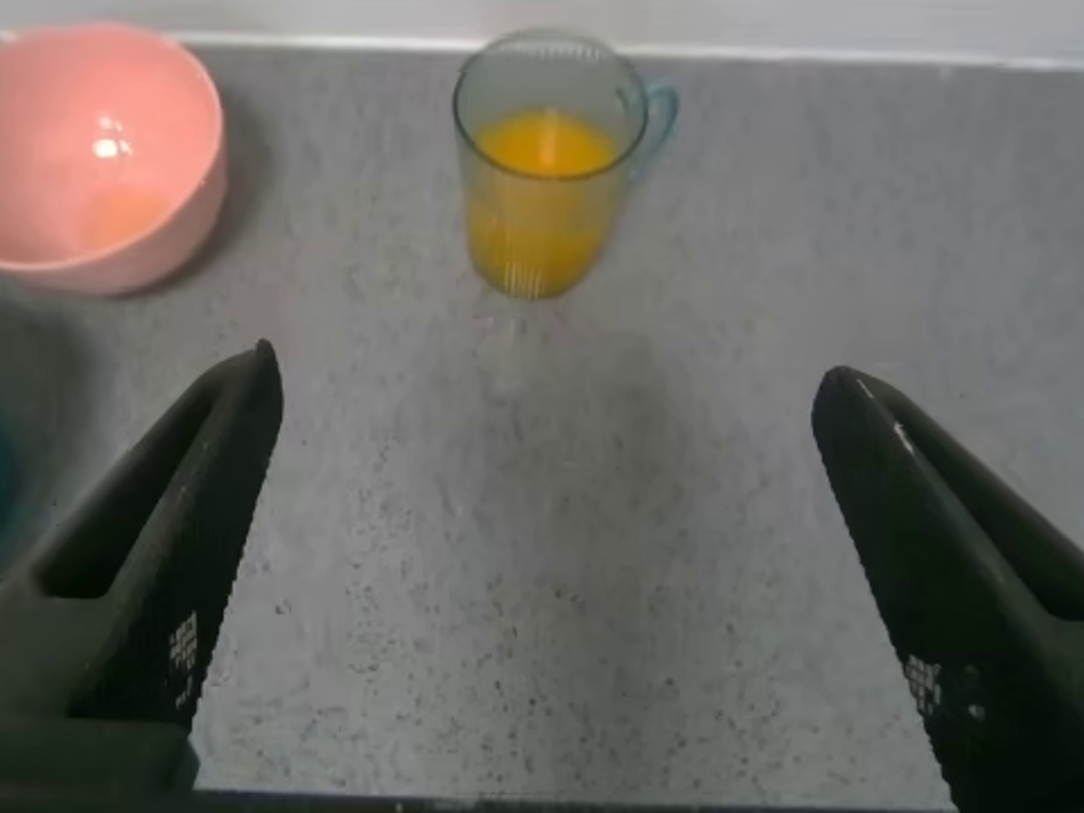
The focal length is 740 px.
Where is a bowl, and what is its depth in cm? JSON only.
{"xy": [66, 132], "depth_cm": 39.6}
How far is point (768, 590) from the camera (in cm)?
34.4
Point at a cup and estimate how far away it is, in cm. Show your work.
Location: (563, 120)
Edges: (473, 260), (599, 44)
Apparent size = √((599 - 473)² + (260 - 44)²) = 250 px
Physical size ≈ 11.8 cm
Depth = focal length × physical size / apparent size = 740 × 11.8 / 250 = 34.9 cm
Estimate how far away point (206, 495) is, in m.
0.091
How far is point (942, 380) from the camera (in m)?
0.387
